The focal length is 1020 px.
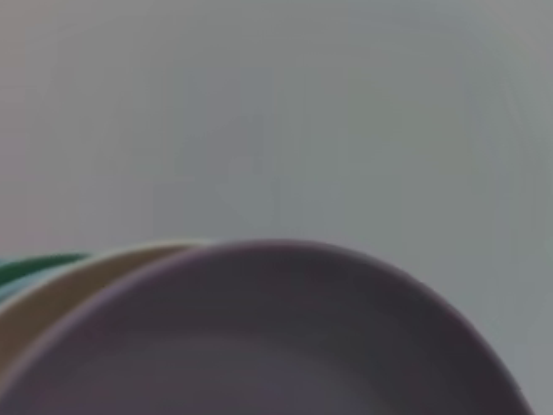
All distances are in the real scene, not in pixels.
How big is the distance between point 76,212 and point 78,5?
8.4 cm

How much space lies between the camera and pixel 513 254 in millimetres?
474

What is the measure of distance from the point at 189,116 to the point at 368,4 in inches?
3.93

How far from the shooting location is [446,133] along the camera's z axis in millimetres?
468

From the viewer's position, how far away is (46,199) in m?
0.413

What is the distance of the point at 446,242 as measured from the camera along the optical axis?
1.523 ft

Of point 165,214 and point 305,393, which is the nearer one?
point 305,393

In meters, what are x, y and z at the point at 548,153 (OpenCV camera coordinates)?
(0.130, -0.026, 0.483)

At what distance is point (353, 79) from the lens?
1.496 ft

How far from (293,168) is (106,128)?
0.081 m

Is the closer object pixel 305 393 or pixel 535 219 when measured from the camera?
pixel 305 393

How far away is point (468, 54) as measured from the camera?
47.4cm

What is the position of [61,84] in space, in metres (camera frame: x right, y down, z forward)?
(-0.086, -0.050, 0.417)

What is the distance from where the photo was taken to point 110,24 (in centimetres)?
42.5

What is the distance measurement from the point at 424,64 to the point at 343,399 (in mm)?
228

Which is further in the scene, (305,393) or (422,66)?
(422,66)

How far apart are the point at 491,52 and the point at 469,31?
15mm

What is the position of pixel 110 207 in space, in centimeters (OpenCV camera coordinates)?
(-6.7, 0.0, 42.1)

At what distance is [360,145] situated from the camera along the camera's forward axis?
45.5 cm

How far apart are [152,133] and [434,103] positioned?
5.18 inches

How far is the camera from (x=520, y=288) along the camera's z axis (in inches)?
18.65
